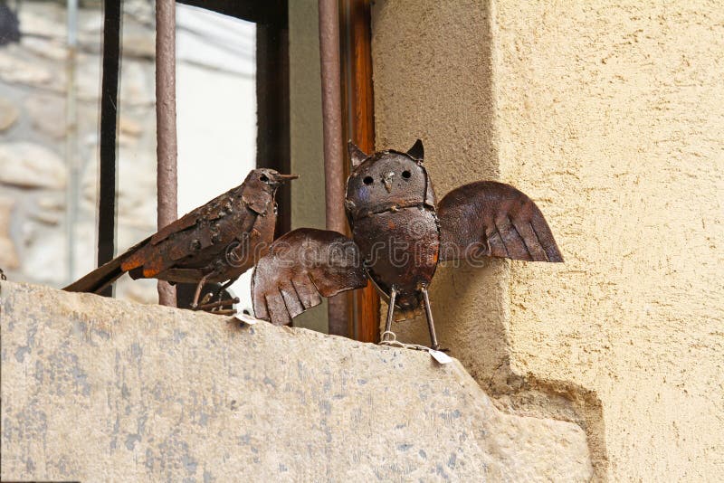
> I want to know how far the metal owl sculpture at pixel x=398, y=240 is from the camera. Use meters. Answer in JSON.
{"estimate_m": 1.53}
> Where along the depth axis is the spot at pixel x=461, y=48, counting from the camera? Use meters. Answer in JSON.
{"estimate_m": 1.69}
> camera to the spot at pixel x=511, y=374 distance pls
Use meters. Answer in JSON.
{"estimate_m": 1.58}
